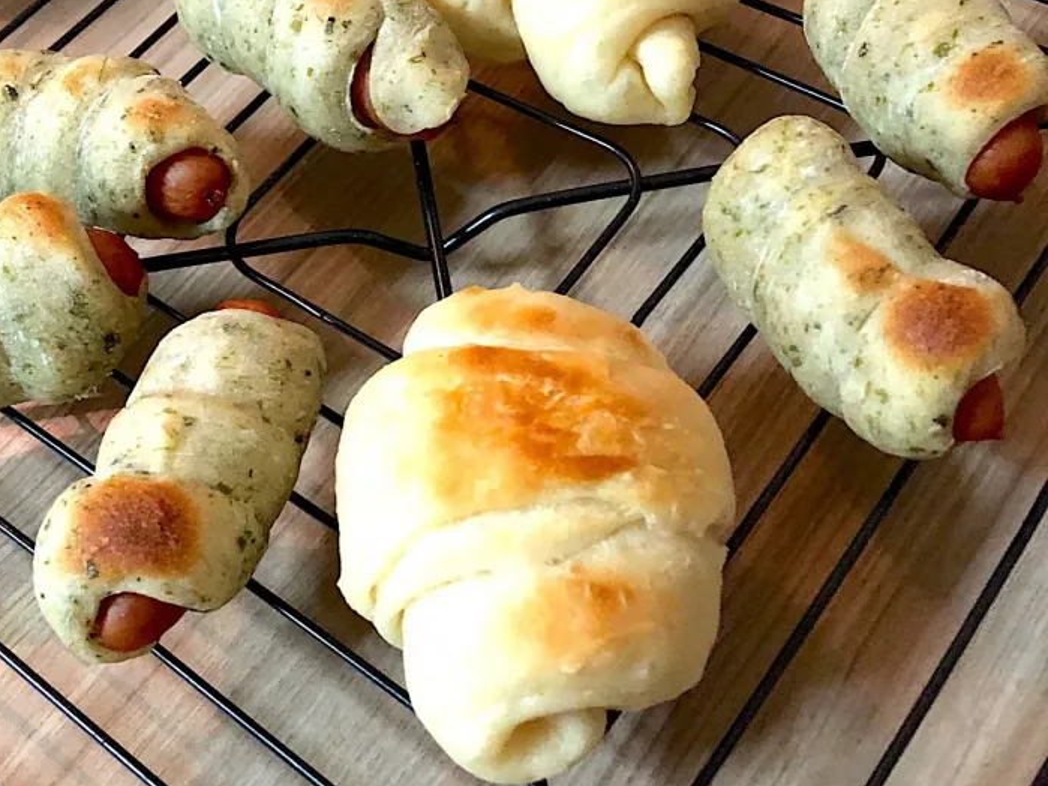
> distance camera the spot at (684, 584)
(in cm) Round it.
35
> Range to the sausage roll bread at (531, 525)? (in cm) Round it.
35
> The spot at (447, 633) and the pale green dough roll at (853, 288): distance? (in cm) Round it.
10
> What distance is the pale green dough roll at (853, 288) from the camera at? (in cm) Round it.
37
